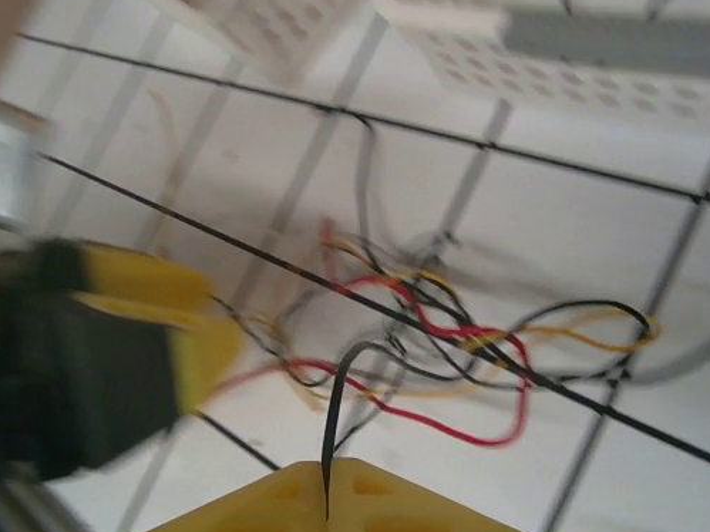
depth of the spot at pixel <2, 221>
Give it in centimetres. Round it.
19 centimeters
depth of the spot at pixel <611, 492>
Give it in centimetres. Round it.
23 centimeters
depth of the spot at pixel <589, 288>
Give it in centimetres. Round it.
26 centimeters
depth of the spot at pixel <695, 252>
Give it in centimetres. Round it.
24 centimeters
